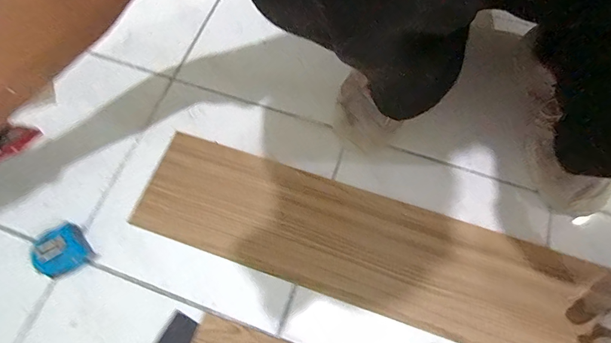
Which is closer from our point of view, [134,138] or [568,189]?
[568,189]

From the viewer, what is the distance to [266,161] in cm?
51.6

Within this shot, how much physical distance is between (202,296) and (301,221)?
0.160 metres

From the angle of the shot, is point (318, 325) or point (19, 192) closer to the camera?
point (318, 325)

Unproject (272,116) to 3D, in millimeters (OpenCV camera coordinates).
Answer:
(-50, -85, 542)

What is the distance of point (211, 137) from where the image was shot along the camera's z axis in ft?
1.750

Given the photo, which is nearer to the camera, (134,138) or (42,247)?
(42,247)

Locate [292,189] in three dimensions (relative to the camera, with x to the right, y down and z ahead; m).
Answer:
(-0.019, 0.026, 0.503)

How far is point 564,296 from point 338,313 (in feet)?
0.949

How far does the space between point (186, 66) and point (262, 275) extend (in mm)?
364

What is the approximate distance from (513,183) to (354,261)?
25.3cm

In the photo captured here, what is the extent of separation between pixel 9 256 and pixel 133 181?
6.98 inches

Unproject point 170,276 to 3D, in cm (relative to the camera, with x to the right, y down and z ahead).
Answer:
(-17.7, 13.8, 45.8)

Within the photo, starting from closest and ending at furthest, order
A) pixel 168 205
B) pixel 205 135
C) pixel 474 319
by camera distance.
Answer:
1. pixel 474 319
2. pixel 168 205
3. pixel 205 135

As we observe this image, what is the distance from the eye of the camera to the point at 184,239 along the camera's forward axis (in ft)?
1.573

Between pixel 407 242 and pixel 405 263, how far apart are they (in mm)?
30

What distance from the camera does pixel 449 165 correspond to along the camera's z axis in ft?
1.697

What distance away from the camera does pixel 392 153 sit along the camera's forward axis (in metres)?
0.523

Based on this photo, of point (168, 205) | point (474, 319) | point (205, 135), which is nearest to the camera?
point (474, 319)

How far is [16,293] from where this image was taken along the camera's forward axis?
453 millimetres

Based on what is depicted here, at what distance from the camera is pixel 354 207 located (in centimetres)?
49.8

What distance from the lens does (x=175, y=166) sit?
514 mm

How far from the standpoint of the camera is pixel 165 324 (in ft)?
1.431
